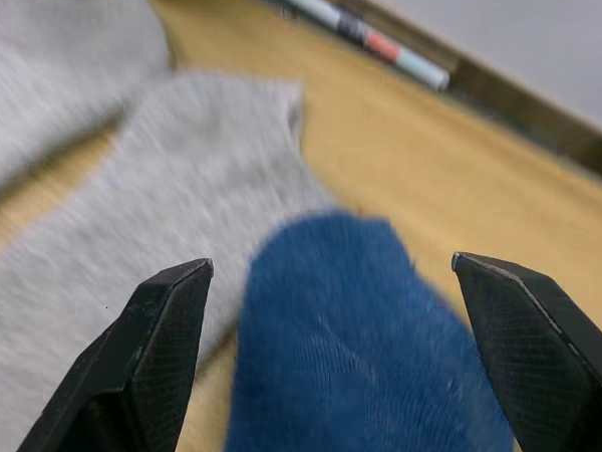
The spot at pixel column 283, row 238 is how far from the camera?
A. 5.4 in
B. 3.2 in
A

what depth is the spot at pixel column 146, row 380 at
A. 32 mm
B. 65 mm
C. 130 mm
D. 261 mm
B

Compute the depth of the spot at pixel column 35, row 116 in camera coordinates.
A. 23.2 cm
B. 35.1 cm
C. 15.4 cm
C

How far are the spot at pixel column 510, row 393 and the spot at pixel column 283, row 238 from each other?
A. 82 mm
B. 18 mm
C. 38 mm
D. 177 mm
A

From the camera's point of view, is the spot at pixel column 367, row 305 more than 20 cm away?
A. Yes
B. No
B

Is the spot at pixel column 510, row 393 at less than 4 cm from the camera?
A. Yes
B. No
B

